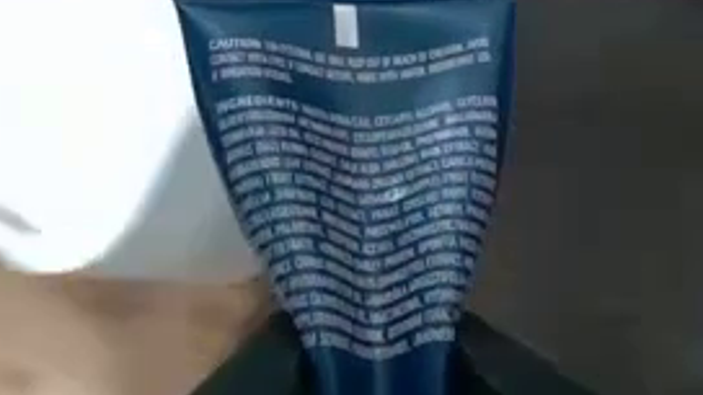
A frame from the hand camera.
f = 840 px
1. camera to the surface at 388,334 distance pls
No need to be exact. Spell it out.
Nine centimetres
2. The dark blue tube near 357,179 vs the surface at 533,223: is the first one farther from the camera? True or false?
False
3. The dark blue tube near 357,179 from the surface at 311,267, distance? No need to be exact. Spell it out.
One centimetre
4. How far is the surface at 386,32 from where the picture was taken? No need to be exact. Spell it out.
Nine centimetres
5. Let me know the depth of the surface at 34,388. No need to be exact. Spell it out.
Twenty-nine centimetres
